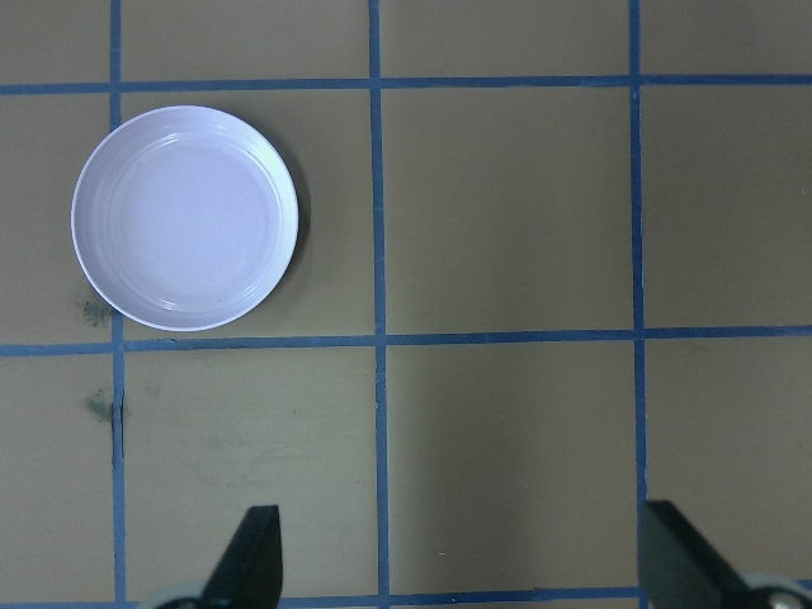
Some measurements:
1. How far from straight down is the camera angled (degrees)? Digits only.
1
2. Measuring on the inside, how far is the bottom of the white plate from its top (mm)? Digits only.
22
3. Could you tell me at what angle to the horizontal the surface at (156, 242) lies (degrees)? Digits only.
2
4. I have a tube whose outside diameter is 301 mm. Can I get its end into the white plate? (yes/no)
no
